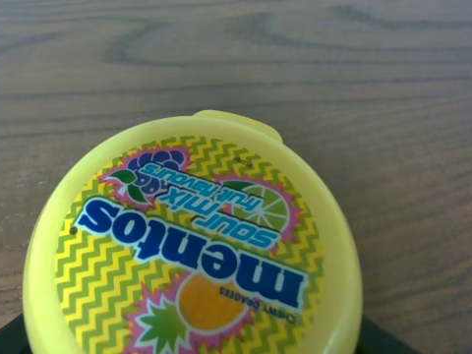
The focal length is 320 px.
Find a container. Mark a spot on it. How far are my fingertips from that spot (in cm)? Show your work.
Where the fingertips would meet: at (188, 292), depth ≈ 9.5 cm
Container: at (193, 259), depth ≈ 6.2 cm
Forward = object depth − fingertip depth = 6.2 − 9.5 = -3.3 cm
Right of the fingertips ≈ 0.1 cm
Down from the fingertips ≈ -1.9 cm
Distance = √(forward² + right² + down²) = √((-3.3)² + 0.1² + (-1.9)²) = 3.8 cm
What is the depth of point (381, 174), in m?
0.16
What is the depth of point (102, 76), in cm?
20.3
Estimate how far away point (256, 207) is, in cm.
6.8
